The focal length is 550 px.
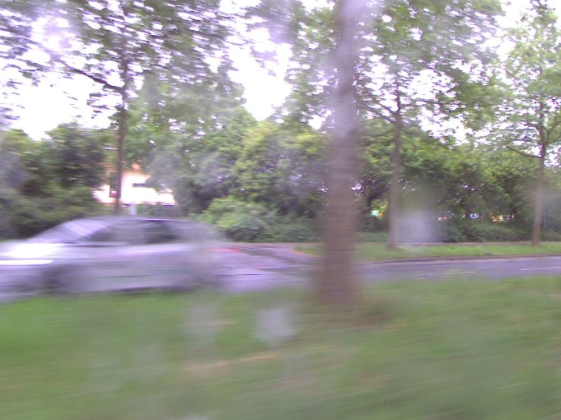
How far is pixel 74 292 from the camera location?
20.9 feet

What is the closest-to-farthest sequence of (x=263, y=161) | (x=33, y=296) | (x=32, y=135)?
(x=33, y=296) < (x=32, y=135) < (x=263, y=161)

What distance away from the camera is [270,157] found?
33.9 m

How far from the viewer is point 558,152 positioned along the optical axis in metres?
38.6

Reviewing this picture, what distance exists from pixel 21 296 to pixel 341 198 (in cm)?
353

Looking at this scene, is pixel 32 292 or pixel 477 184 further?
pixel 477 184

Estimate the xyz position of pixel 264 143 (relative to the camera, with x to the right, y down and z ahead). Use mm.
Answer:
(-969, -3686, 31961)

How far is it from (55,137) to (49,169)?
194 centimetres

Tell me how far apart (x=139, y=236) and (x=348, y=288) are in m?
4.96

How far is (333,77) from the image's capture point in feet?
20.5

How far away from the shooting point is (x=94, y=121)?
25677 millimetres

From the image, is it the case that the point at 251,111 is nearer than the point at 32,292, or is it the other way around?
the point at 32,292

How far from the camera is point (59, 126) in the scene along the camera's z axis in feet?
81.7

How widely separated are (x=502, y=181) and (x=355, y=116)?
40.5m

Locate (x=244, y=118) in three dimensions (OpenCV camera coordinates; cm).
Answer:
(-242, -583, 3684)

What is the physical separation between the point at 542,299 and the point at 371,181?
30.4 metres

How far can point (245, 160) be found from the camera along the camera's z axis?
1271 inches

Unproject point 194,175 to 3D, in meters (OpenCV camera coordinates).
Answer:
(-5.41, -2.04, 34.38)

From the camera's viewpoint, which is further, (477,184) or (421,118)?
(477,184)

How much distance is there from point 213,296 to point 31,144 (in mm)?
21932

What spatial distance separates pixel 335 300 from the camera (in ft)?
17.7

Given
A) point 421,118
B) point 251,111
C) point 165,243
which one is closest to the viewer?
point 165,243

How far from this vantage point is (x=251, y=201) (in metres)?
30.0
